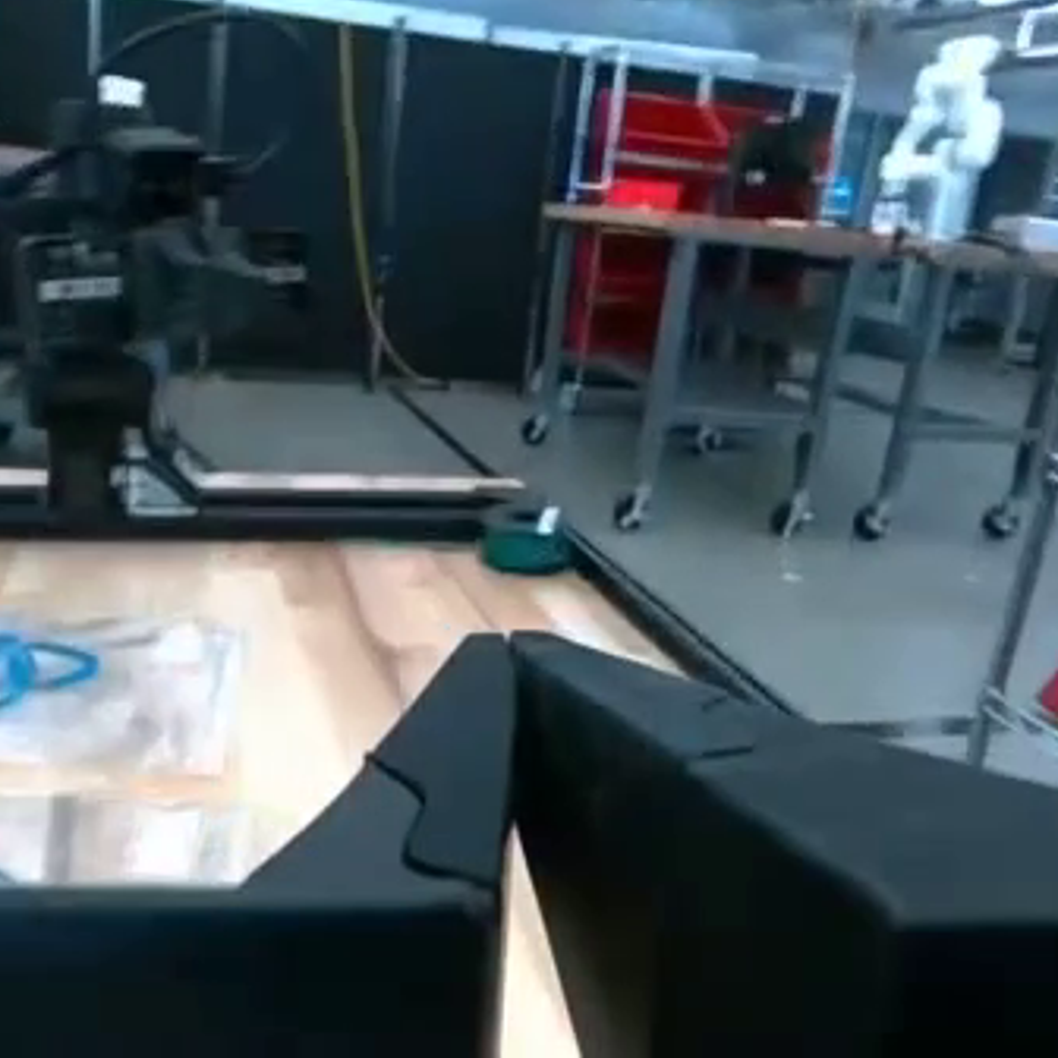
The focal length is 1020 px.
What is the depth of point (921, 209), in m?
3.186
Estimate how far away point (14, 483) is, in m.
0.802
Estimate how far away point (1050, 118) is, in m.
4.364
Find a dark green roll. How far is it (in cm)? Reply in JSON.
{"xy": [530, 549], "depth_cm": 75.1}
